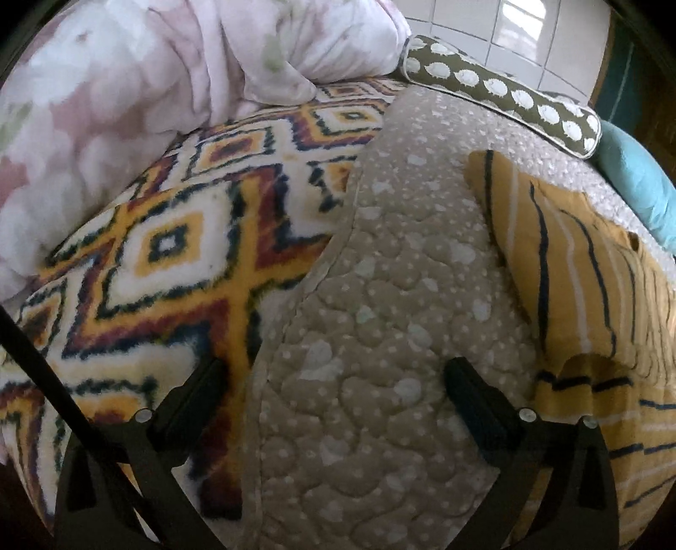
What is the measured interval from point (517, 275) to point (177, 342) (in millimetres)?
168

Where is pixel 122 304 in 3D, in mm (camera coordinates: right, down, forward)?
(-121, 12, 109)

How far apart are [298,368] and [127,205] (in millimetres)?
170

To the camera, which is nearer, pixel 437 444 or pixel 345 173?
pixel 437 444

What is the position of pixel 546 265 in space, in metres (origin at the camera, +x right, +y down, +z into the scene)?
(0.104, -0.009, 0.097)

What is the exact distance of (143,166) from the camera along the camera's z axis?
0.569 ft

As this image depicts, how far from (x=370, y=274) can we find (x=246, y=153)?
5.91 inches

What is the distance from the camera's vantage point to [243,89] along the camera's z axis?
20.2 centimetres

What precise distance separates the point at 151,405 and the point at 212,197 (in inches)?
4.99

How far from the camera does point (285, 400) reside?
0.291 ft

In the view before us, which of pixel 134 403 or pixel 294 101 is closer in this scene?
pixel 134 403

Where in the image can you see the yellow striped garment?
(592, 296)

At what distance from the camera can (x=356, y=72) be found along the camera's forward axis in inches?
12.41

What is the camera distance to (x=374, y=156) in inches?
7.10

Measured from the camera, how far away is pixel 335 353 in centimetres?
10.0

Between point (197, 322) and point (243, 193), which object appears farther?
point (243, 193)

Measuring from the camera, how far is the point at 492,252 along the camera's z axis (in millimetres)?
135

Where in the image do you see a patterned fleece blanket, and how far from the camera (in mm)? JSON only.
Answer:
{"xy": [169, 254], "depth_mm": 128}

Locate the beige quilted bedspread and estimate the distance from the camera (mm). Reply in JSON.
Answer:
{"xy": [380, 296], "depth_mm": 115}

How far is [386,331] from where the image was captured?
10.6 centimetres

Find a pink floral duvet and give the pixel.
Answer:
(148, 76)
